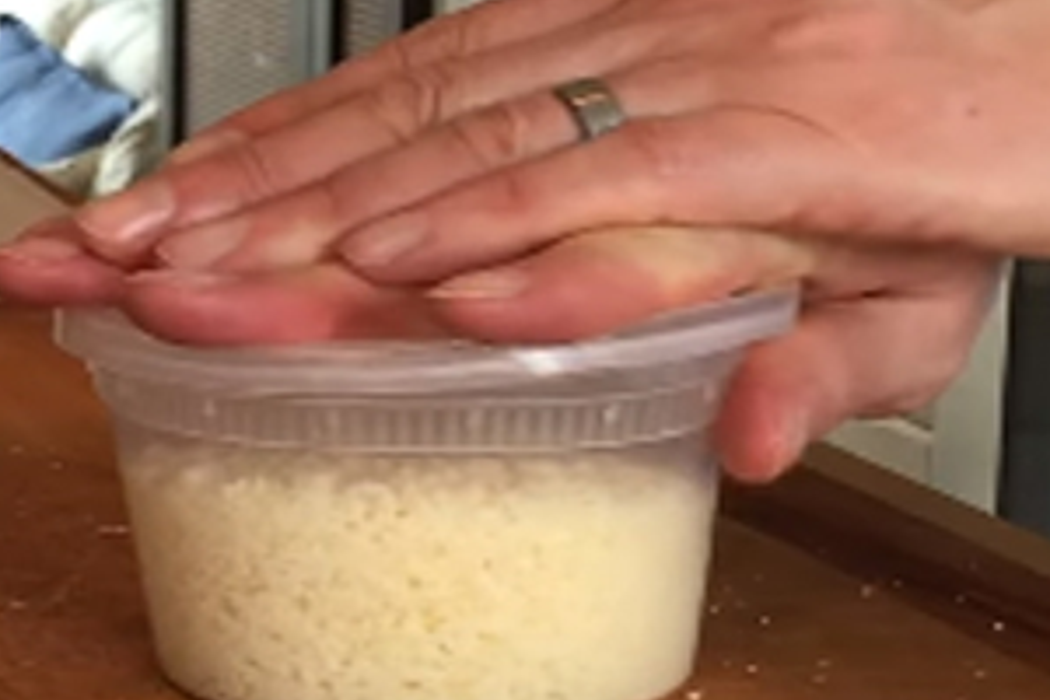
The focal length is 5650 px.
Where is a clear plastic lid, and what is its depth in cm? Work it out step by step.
Position in the image: (435, 358)
Edge pixels: (71, 351), (785, 330)
Size in pixels = √((785 - 71)² + (351 - 330)²) = 714 px
Physical size ≈ 11.7 cm
Depth = focal length × physical size / size in pixels = 5650 × 11.7 / 714 = 92.6 cm
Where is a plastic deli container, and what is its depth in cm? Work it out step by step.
Position in the image: (421, 516)
Edge pixels: (134, 523), (708, 516)
Size in pixels = √((708 - 134)² + (523 - 516)²) = 574 px
Physical size ≈ 9.6 cm
Depth = focal length × physical size / size in pixels = 5650 × 9.6 / 574 = 94.5 cm
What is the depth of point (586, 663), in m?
0.953
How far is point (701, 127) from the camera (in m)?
0.926
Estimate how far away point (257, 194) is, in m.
0.967
